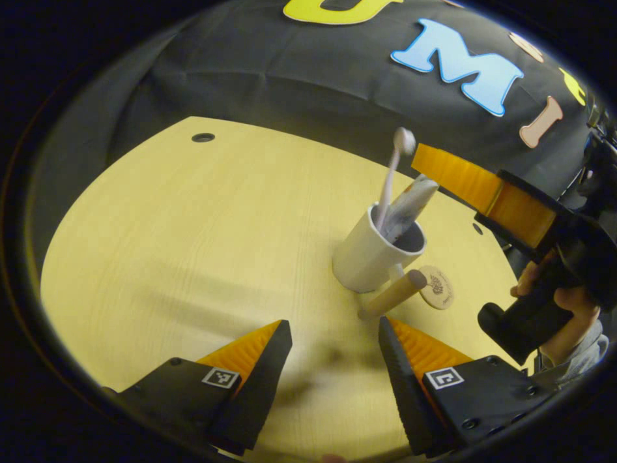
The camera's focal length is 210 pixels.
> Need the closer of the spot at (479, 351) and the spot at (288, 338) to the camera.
The spot at (288, 338).
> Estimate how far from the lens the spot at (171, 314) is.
~182 mm.
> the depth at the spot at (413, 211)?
~218 mm.
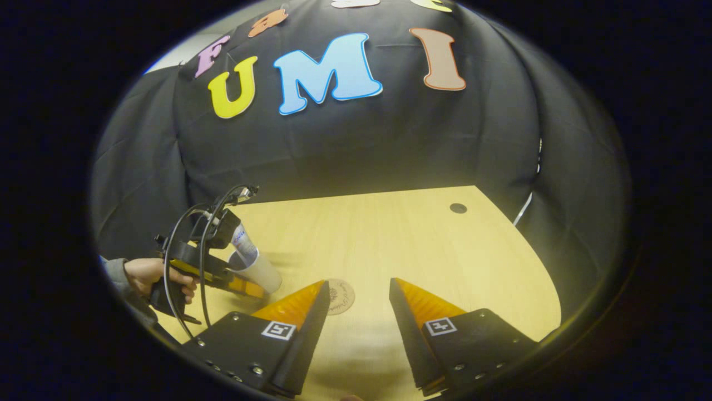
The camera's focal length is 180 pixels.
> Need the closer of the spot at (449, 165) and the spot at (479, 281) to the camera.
The spot at (479, 281).
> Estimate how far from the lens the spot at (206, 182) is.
~670 mm.
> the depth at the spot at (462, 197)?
~536 mm.
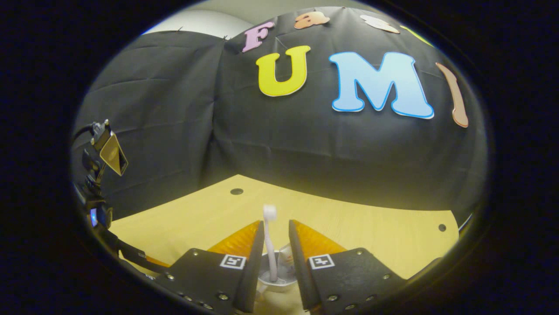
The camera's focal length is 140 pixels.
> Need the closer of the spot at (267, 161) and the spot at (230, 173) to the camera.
The spot at (267, 161).
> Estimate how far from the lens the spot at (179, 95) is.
~616 mm.
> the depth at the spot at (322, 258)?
~62 mm.
